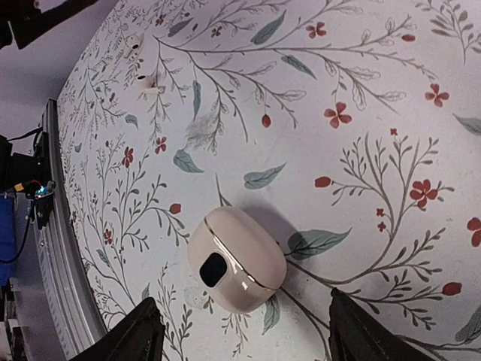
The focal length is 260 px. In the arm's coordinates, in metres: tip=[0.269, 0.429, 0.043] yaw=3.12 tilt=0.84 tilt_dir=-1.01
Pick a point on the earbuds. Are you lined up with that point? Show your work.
Earbuds: at (134, 41)
Spot straight below the gripper: (265, 300)
Error right in the image ~ -0.167 m
Error up in the image ~ 0.256 m
Image right, in the arm's axes = (cos(yaw), sin(yaw)) = (cos(3.12), sin(3.12)) = (-1.000, 0.022)
Image up, in the arm's axes = (-sin(yaw), cos(yaw)) = (-0.022, -1.000)
Move = error right * image right + error up * image up = -0.167 * (-1.000, 0.022) + 0.256 * (-0.022, -1.000) = (0.161, -0.260) m
Goal = tip + move = (0.269, 0.429) + (0.161, -0.260) = (0.430, 0.169) m
Length of the move = sqrt(0.161**2 + (-0.260)**2) = 0.306 m
Lined up (within 0.02 m)? 0.306 >= 0.02, so no
